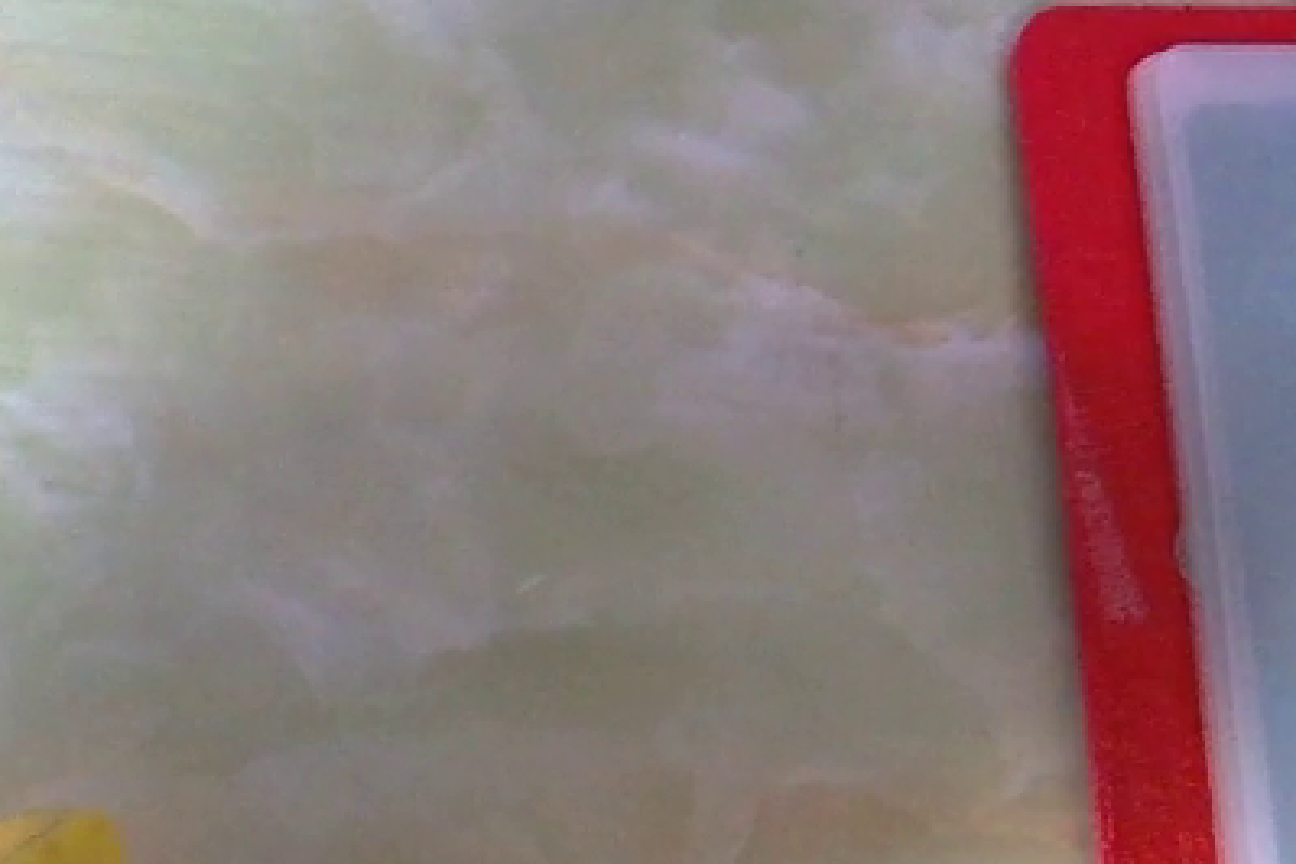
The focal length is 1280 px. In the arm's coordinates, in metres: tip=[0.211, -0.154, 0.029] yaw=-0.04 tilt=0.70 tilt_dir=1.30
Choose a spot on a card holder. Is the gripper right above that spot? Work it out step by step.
Card holder: pixel (1099, 602)
Where the gripper would land: (718, 770)
Gap right in the picture ≈ 0.033 m
Gap up in the picture ≈ 0.015 m
Picture right, in the arm's axes = (cos(yaw), sin(yaw)) = (cos(-0.04), sin(-0.04)) = (0.999, -0.040)
Picture up, in the arm's axes = (-sin(yaw), cos(yaw)) = (0.040, 0.999)
Move = gap right * picture right + gap up * picture up = 0.033 * (0.999, -0.040) + 0.015 * (0.040, 0.999) = (0.034, 0.014) m
Target = tip + move = (0.211, -0.154) + (0.034, 0.014) = (0.245, -0.140) m
Distance to move = sqrt(0.034^2 + 0.014^2) = 0.037 m
Lined up (within 0.02 m)? 0.037 >= 0.02, so no
